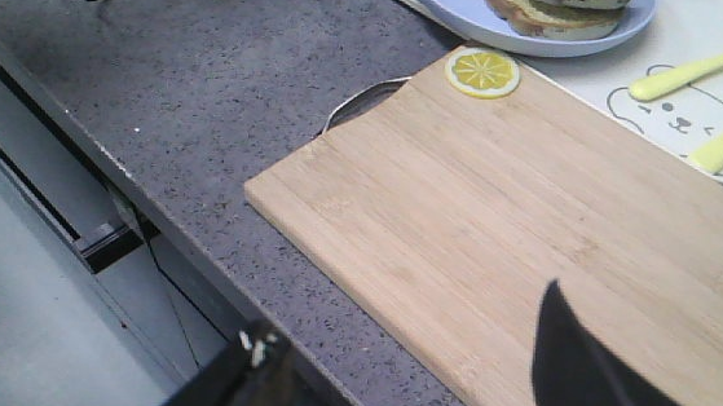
### How much lateral travel brings the tool tip in line with the knife seen at (717,151) (centimeters)? Leave out the unit. Count left as positive.
-23.1

### What's the remaining forward stroke to the knife seen at (717,151) (centimeters)? Leave out the unit.
35.5

